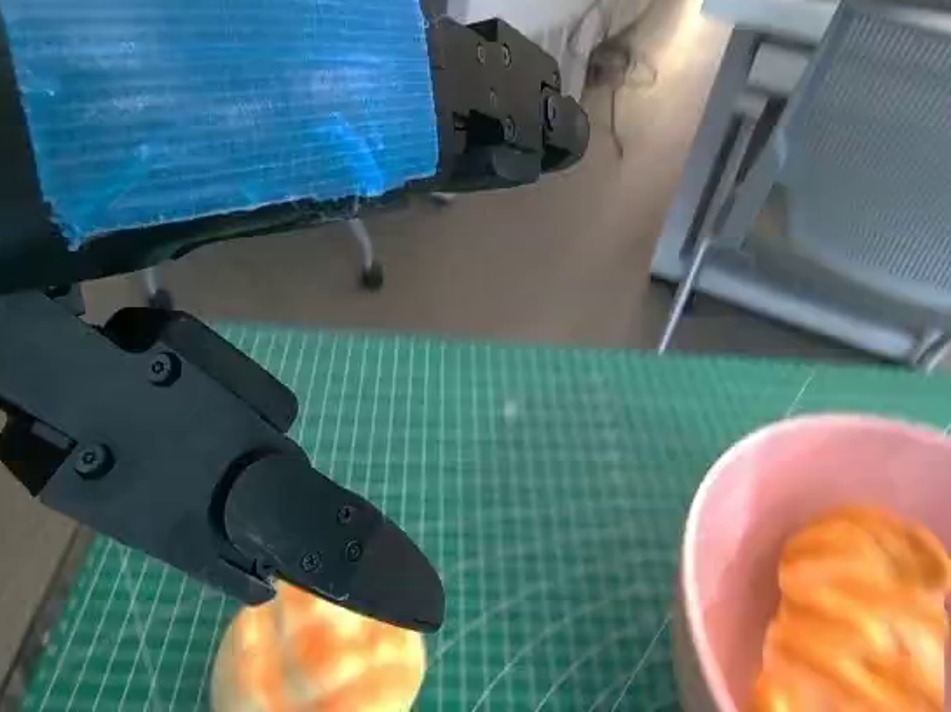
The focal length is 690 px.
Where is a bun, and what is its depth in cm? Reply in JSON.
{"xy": [321, 660], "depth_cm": 24.2}
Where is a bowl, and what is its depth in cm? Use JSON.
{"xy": [719, 557], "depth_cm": 28.5}
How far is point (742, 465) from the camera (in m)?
0.277
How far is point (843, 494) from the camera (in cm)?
30.2
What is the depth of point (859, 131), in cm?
80.2
